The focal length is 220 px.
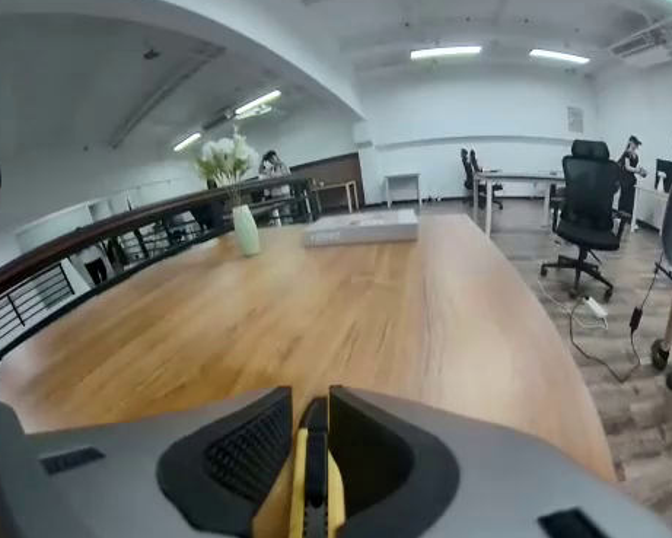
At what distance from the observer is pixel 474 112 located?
158.50 inches

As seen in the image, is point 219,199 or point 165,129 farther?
point 165,129

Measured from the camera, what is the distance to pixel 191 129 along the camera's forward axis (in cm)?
482.1

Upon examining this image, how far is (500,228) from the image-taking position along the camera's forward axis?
3.010m

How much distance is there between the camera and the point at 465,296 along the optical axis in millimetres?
261

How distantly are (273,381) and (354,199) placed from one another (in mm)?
6259

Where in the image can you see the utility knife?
[312, 524]

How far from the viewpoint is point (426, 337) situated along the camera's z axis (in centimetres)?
21.0

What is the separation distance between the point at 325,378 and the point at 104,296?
87.2cm

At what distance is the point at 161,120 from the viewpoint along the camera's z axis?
3.920 m

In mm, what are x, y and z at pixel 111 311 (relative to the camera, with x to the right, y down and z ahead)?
(-571, 103, 389)

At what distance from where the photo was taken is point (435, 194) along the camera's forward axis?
5.299m

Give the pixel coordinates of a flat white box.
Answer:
[362, 232]

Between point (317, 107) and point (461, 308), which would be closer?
point (461, 308)

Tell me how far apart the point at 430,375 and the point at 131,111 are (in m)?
6.397

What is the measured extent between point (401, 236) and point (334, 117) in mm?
6009

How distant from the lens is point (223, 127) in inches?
201.46

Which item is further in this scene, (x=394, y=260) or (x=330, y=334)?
(x=394, y=260)

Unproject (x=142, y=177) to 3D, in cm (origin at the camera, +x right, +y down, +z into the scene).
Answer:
(-564.0, -285.4, 483.1)
